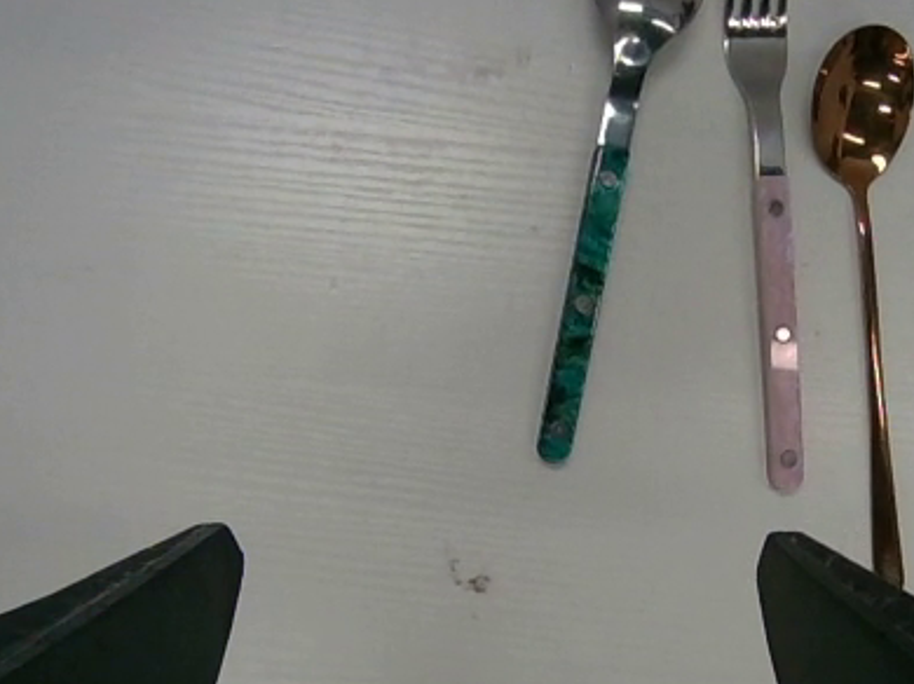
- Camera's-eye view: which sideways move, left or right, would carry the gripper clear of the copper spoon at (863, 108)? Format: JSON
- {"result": "left"}
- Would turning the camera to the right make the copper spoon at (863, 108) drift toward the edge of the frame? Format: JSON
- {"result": "no"}
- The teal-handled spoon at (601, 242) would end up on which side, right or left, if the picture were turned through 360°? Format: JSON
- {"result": "right"}
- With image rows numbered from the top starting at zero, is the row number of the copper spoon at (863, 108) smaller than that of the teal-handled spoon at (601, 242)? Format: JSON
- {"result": "yes"}
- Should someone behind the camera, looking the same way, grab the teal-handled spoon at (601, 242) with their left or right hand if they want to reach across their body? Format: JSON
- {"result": "left"}
